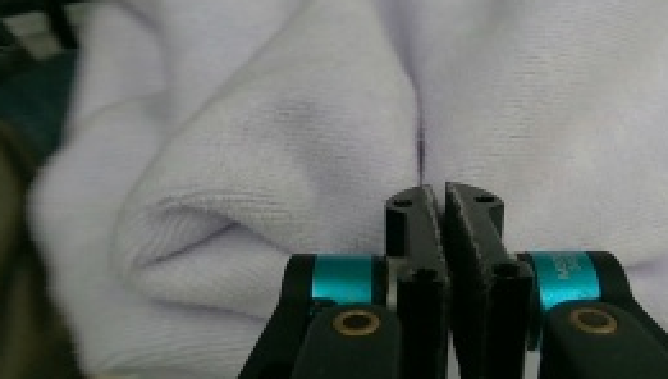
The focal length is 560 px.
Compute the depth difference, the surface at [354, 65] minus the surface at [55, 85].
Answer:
Looks like -18.0cm.
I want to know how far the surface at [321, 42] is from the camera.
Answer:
Depth: 17.7cm.
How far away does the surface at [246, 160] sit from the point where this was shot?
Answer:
Around 14.4cm.
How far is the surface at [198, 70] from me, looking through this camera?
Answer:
I'd estimate 19.7cm.
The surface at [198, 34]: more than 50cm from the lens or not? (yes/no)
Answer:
No.
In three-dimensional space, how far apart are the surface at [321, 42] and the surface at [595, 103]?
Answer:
8.5cm or so.
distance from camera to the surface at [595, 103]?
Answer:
Depth: 16.1cm.
